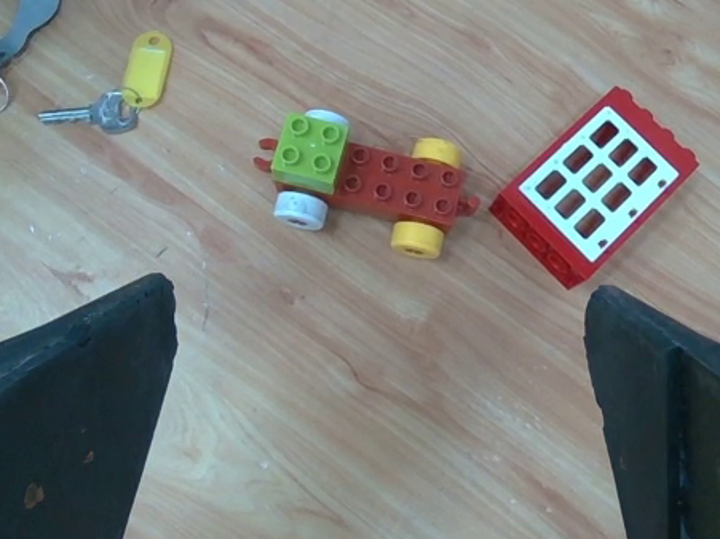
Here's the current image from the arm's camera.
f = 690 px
For the fingers to line up with the yellow-tagged key located at (152, 48), the hand should shift 14.2 centimeters left.
The left-right offset of the white grid located at (618, 217) with respect to the end effector is 11.6 centimeters right.
